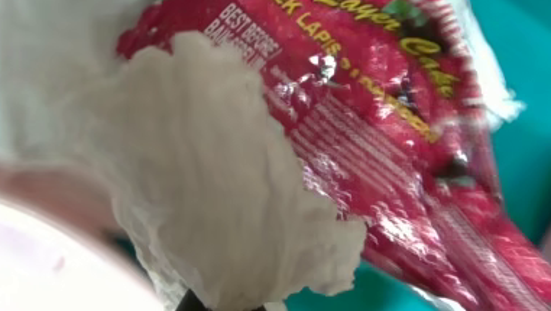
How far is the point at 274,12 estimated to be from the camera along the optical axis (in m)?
0.102

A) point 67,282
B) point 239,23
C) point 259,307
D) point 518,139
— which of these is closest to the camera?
point 259,307

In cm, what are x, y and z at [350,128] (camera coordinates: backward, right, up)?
(-11.5, 1.8, 0.7)

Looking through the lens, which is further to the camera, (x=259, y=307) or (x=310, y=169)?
(x=310, y=169)

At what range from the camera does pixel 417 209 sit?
12.0cm

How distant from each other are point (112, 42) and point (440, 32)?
0.073 meters

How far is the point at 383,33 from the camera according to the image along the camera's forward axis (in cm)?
10.4

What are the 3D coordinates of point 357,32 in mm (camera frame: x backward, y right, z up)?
(-105, 18, 27)

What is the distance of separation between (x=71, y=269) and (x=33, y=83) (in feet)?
0.167

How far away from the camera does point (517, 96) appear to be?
0.473 feet

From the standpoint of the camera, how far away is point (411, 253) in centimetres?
12.3

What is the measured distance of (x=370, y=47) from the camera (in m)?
0.106

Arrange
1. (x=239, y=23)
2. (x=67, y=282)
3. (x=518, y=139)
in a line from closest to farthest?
(x=239, y=23), (x=67, y=282), (x=518, y=139)

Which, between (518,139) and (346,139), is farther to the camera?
(518,139)

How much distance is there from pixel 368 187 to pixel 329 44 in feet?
0.121

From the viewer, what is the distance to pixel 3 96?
104 millimetres

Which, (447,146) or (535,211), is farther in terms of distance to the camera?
(535,211)

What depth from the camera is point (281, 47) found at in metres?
0.106

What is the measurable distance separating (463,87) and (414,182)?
25 millimetres

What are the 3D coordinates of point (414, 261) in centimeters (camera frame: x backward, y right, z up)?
(-12.4, 3.4, -2.6)

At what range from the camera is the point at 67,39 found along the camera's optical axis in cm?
10.4

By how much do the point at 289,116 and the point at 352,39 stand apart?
2.2 cm
